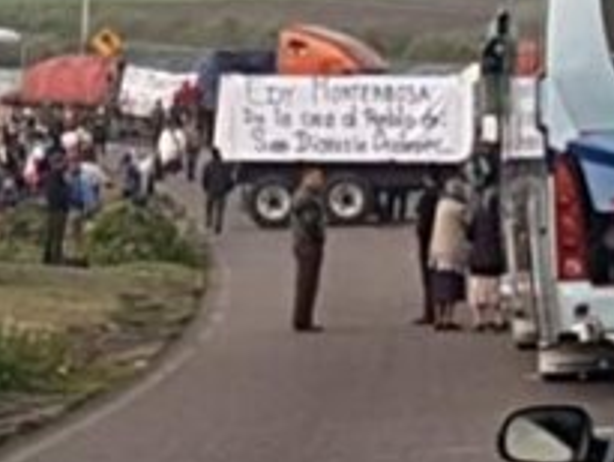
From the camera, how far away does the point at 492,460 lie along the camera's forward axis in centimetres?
1898

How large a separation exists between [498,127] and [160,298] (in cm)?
862

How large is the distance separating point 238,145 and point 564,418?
52.2 m

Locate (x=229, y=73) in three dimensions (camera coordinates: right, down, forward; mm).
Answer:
(-1639, -3316, 66754)

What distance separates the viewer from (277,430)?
21.5m

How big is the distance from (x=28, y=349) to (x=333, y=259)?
2001cm

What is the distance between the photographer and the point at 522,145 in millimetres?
26252

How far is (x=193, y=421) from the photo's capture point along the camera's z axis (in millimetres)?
22379

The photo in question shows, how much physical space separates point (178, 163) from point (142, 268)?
33.5 m

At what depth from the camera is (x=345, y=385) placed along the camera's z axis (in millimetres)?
25477

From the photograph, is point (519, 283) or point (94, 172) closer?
point (519, 283)

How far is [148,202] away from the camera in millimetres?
56213

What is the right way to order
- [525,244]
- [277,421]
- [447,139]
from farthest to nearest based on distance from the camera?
1. [447,139]
2. [525,244]
3. [277,421]

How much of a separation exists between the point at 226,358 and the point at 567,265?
616cm

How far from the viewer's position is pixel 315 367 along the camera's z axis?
2746 cm

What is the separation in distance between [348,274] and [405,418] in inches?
824

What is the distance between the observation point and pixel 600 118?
2349cm

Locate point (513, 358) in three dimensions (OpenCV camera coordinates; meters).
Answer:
(1.86, 1.15, 28.44)

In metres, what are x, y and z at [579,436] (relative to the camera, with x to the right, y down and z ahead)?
(0.66, 0.50, 7.66)

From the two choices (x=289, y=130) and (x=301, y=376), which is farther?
(x=289, y=130)

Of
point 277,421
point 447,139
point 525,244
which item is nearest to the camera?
point 277,421

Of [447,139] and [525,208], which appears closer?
[525,208]

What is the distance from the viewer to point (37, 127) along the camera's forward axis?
71.6m
